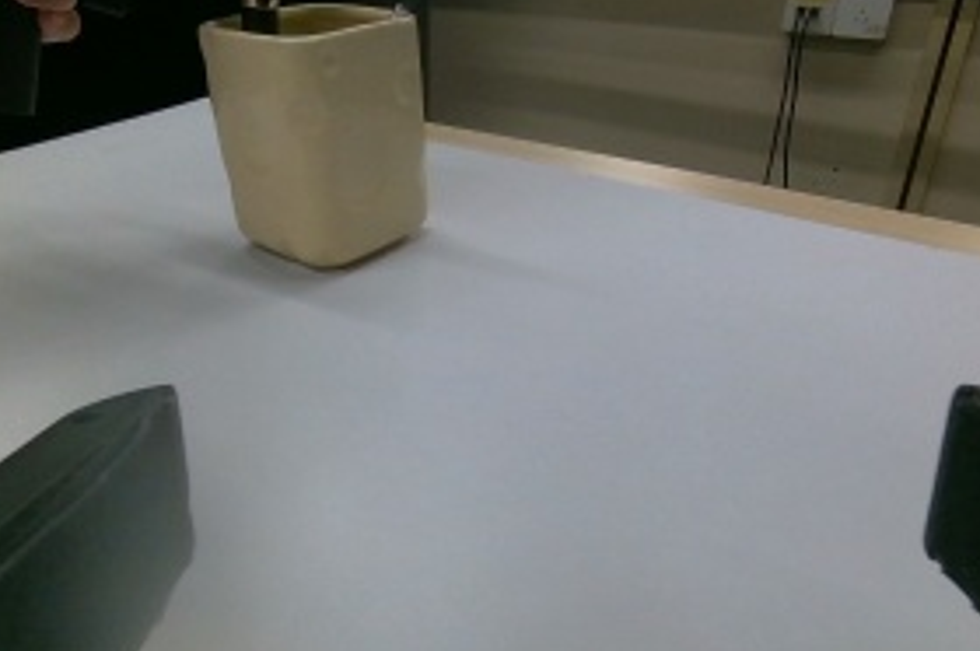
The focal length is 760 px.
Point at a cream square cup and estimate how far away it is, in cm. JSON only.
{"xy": [316, 89], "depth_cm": 32.2}
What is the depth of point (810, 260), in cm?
37.2
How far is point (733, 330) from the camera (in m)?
0.32
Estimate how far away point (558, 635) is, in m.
0.19
